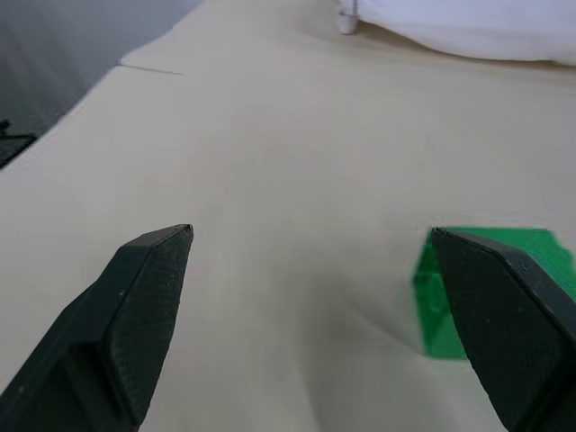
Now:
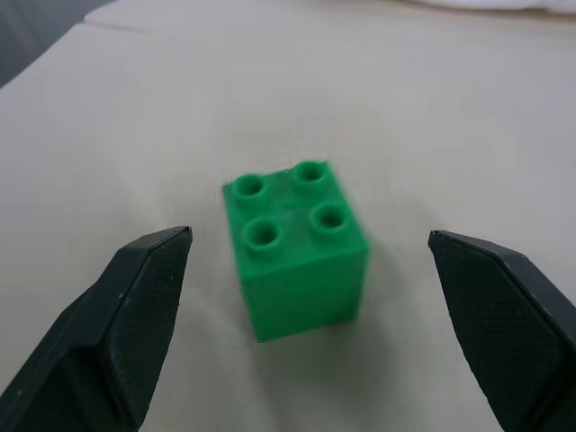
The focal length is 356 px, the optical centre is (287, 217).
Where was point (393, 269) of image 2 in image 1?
hidden
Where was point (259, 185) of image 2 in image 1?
moved
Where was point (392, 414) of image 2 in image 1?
out of view
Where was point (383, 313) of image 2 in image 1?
hidden
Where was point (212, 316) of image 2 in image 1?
[309, 387]
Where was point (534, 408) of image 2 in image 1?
on the gripper
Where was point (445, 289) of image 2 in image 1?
on the gripper
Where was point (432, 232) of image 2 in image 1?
on the gripper
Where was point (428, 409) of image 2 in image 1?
out of view
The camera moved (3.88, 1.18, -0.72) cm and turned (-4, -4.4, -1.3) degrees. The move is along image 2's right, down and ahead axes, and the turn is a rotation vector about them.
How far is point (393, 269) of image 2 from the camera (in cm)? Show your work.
In image 1: hidden, so can't triangulate
Depth by eye ≈ 12.1 cm
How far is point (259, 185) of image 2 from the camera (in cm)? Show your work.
In image 1: it moved, so can't triangulate
Depth by eye ≈ 10.5 cm
